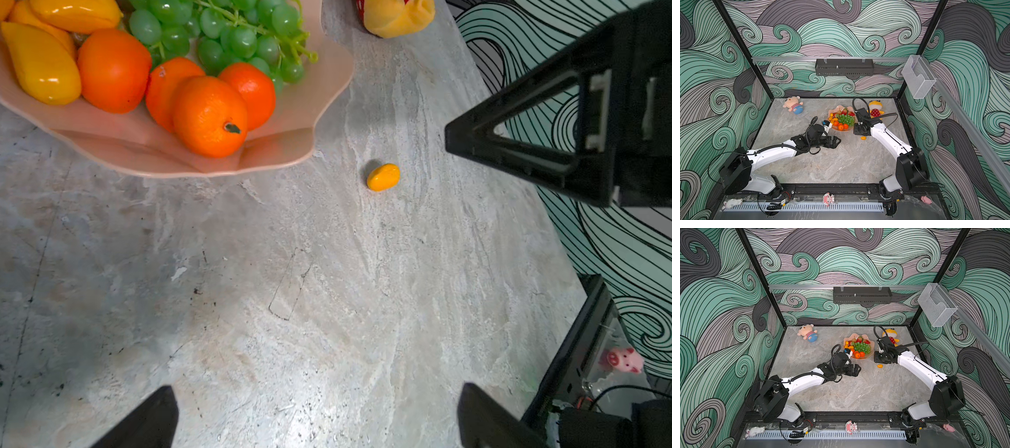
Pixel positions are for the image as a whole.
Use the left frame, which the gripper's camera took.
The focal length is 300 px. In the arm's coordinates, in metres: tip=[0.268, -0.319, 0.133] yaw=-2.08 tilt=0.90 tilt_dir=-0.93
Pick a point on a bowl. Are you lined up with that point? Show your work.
Bowl: at (109, 140)
Where the gripper would land if lowered vertically: (230, 369)
Error right in the picture ≈ -0.084 m
Error up in the picture ≈ 0.112 m
Picture right, in the arm's axes = (cos(yaw), sin(yaw)) = (cos(-2.08), sin(-2.08)) = (-0.487, -0.873)
Picture up, in the arm's axes = (-sin(yaw), cos(yaw)) = (0.873, -0.487)
Move = error right * picture right + error up * picture up = -0.084 * (-0.487, -0.873) + 0.112 * (0.873, -0.487) = (0.139, 0.019) m
Goal = tip + move = (0.268, -0.319) + (0.139, 0.019) = (0.407, -0.300) m
Distance to move = sqrt(0.139^2 + 0.019^2) = 0.140 m
Lined up (within 0.02 m)? 0.140 >= 0.02, so no
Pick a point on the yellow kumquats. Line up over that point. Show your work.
Yellow kumquats: at (40, 65)
Where the gripper would land if lowered vertically: (230, 369)
Error right in the picture ≈ -0.114 m
Error up in the picture ≈ 0.134 m
Picture right, in the arm's axes = (cos(yaw), sin(yaw)) = (cos(-2.08), sin(-2.08)) = (-0.487, -0.873)
Picture up, in the arm's axes = (-sin(yaw), cos(yaw)) = (0.873, -0.487)
Move = error right * picture right + error up * picture up = -0.114 * (-0.487, -0.873) + 0.134 * (0.873, -0.487) = (0.172, 0.034) m
Goal = tip + move = (0.268, -0.319) + (0.172, 0.034) = (0.440, -0.285) m
Distance to move = sqrt(0.172^2 + 0.034^2) = 0.175 m
Lined up before moving (within 0.02 m)? 0.175 >= 0.02, so no
